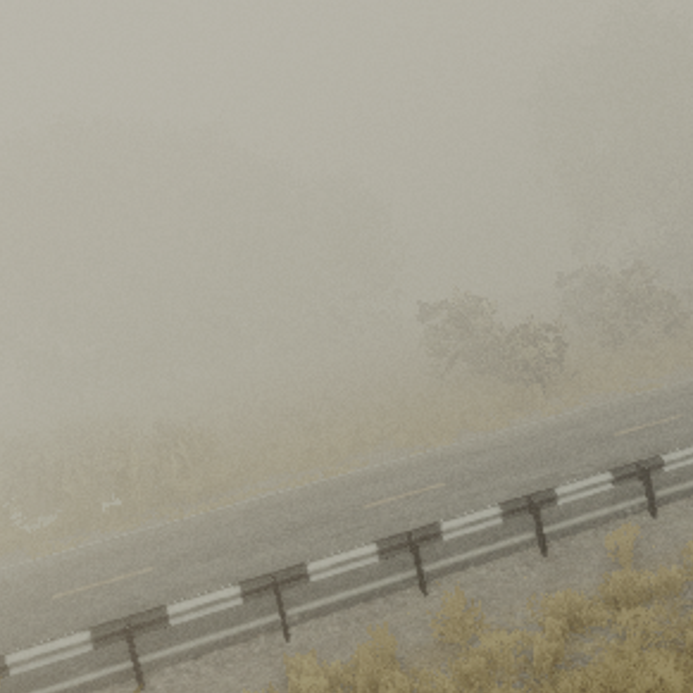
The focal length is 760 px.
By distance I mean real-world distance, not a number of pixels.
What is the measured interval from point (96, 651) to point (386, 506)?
5.84 meters

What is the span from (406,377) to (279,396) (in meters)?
5.84

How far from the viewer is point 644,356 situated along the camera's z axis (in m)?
25.3

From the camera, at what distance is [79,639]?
1035 cm

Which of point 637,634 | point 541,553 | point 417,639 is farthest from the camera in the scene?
point 541,553

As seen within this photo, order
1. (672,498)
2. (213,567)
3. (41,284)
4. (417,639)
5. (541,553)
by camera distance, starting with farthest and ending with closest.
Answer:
(41,284)
(213,567)
(672,498)
(541,553)
(417,639)

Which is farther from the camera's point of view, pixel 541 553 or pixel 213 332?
pixel 213 332

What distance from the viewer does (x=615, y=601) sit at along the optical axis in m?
9.36

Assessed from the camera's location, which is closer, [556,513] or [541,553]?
[541,553]

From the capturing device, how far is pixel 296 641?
10.6 meters

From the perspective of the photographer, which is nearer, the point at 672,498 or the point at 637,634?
the point at 637,634

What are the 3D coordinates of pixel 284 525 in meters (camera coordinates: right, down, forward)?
(-1.17, 3.55, 15.29)

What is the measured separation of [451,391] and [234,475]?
8993 mm

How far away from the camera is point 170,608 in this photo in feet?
34.9

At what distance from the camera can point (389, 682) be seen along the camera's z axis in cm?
837

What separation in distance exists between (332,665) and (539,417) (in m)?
13.3

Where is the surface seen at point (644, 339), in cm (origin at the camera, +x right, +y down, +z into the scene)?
(1200, -29, 2963)

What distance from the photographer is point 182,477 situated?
2112cm

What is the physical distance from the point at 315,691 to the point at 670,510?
22.1ft

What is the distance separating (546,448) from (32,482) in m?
15.4
